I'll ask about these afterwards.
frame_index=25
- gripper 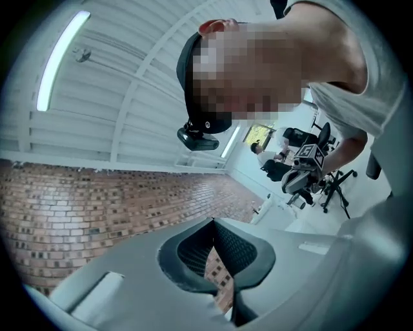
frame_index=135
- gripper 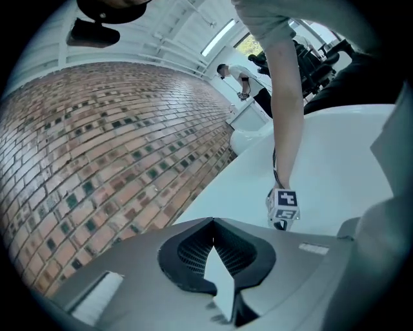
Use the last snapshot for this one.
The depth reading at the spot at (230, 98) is 2.40m.
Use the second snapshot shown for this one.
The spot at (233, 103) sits 2.46m from the camera.
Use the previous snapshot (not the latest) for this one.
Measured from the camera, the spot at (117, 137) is 1.10m away.
